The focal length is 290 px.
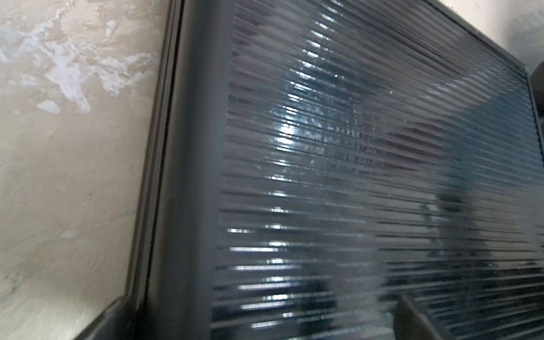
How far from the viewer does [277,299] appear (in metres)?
0.099

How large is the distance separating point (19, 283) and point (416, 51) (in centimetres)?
22.7

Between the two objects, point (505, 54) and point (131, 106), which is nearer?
point (131, 106)

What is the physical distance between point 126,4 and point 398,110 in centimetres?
15.3

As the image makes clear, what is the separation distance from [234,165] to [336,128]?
55 millimetres

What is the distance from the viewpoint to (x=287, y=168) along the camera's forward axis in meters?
0.113

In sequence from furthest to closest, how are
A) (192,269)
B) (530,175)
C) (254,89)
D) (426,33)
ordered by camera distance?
1. (530,175)
2. (426,33)
3. (254,89)
4. (192,269)

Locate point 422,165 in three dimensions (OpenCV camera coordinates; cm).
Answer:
(8.2, -0.3, 16.2)

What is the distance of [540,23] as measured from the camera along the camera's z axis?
50.2 cm

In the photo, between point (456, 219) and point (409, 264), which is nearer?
point (409, 264)

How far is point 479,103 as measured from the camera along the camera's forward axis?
0.212 meters

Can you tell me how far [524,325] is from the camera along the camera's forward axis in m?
0.182

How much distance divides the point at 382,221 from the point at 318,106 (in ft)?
0.187

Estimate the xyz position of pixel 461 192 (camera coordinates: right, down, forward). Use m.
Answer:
(0.112, 0.011, 0.178)

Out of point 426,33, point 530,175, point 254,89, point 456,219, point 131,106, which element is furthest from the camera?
point 530,175

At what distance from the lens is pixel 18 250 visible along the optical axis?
116mm

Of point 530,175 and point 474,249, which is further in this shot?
point 530,175

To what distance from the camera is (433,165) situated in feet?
0.551

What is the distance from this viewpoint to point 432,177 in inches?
6.50

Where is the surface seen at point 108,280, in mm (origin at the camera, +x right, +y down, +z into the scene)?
(-71, 44, 131)

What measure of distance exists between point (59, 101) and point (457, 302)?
20.7 centimetres

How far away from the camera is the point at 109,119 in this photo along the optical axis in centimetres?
13.5
